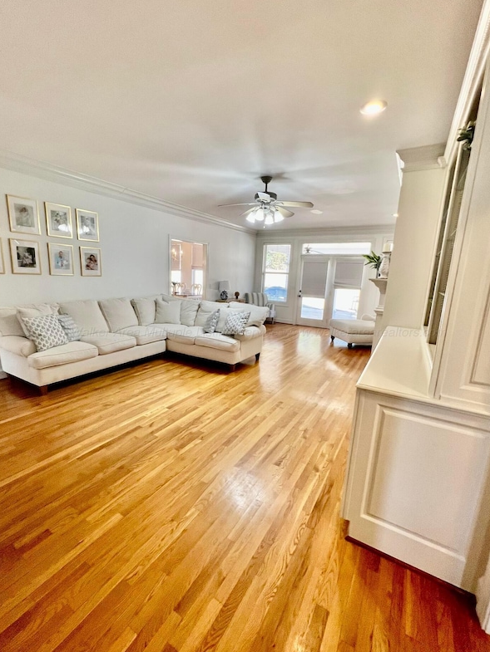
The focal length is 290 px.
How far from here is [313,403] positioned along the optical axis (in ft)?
10.8

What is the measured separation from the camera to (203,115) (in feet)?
7.53

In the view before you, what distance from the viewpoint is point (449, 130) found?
8.00ft

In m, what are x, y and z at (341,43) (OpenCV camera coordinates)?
(0.51, -1.49, 1.58)

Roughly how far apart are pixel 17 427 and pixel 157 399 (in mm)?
1259

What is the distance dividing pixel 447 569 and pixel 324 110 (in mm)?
2897

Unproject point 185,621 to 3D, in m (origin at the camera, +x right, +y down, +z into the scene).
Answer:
(-0.24, 1.22, 1.15)

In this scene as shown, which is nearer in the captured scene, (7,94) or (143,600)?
(143,600)

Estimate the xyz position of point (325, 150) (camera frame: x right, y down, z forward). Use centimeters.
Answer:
(80, -174, 294)

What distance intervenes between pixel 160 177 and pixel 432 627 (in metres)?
4.69

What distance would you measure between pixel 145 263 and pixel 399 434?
4961 mm

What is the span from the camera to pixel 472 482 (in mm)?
1275

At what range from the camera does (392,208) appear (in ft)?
17.8

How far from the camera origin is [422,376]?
1.62 m

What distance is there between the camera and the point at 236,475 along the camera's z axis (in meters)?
2.04

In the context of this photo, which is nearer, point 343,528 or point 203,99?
point 343,528

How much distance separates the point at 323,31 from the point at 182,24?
27.9 inches

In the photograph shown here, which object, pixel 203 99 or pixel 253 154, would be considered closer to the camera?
pixel 203 99

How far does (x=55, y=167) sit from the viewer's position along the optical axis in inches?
143

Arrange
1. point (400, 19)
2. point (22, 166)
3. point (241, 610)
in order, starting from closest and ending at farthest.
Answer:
point (241, 610), point (400, 19), point (22, 166)

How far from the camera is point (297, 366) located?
4.58 metres

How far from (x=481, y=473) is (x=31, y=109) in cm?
375

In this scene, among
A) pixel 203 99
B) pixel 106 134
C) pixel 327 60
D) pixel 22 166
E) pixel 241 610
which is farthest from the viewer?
pixel 22 166
